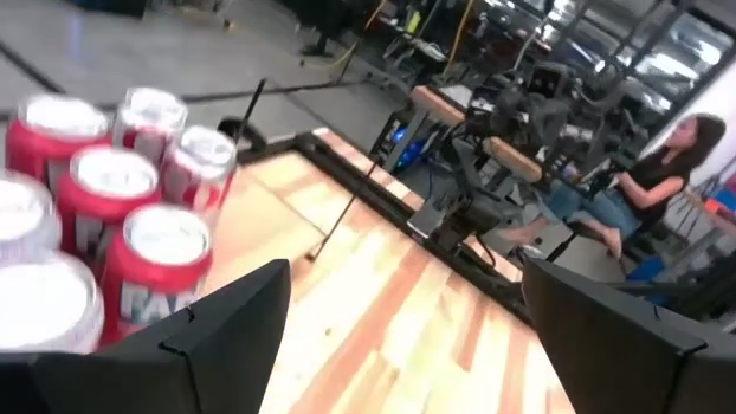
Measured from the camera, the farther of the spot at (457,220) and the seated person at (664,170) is the seated person at (664,170).
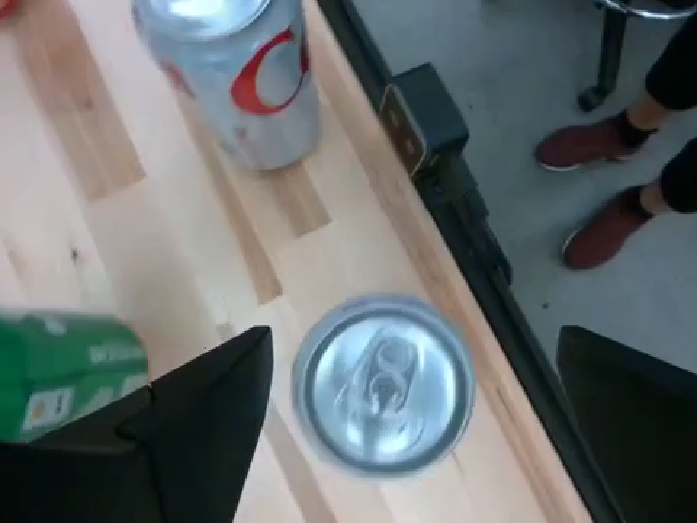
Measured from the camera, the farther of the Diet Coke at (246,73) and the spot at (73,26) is the spot at (73,26).
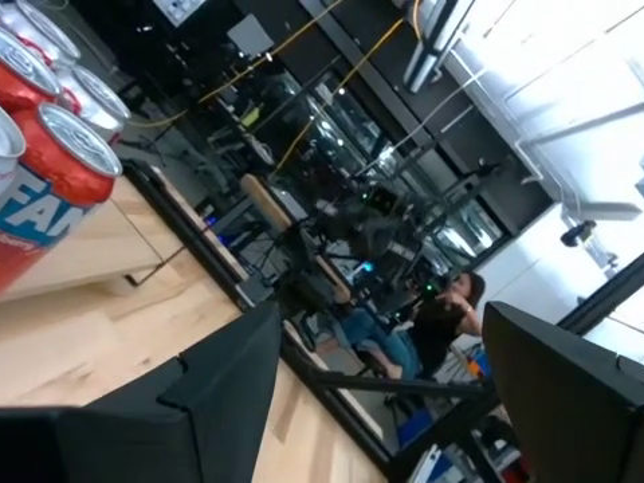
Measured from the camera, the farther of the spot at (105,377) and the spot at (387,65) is the spot at (387,65).
